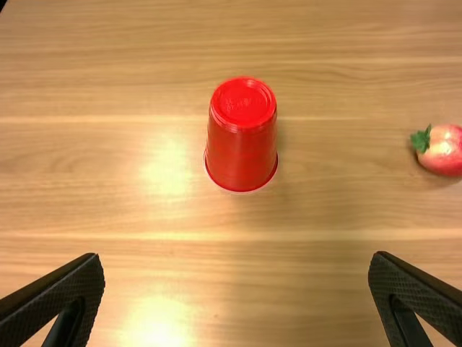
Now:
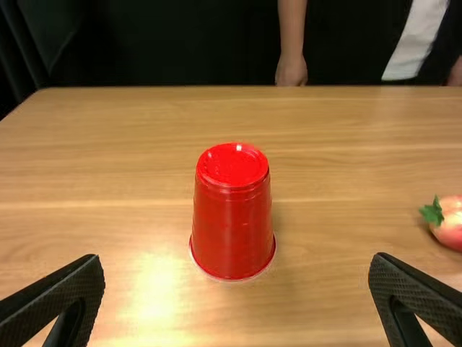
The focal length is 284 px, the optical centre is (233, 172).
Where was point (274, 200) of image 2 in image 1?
[280, 119]
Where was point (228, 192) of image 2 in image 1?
[238, 131]
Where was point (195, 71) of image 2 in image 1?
out of view
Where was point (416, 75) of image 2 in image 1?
out of view
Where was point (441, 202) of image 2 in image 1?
[432, 131]
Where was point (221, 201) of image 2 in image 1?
[232, 137]
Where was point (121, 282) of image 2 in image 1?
[149, 191]
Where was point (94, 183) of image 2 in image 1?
[110, 97]
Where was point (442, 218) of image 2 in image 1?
[428, 147]
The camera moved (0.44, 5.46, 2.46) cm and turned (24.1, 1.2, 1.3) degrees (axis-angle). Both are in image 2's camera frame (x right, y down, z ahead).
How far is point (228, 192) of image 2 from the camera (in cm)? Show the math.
In image 1: (238, 131)
Lens distortion: small
Corrected for the turn = (238, 131) rotated by (-24.1, -1.2, -1.3) degrees = (232, 253)
Shift in y = 253 - 192 = 61 px
Pixels from centre = 253 - 172 = 81 px
Depth = (focal length * move down - pixels from centre * move ahead) / shift = (284 * 5.46 - 81 * 2.46) / 61 = (1550.64 - 199.26) / 61 = 1351.38 / 61 = 22.2 cm
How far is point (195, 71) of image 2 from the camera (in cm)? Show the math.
In image 1: out of view, so can't triangulate
Depth: about 65.7 cm
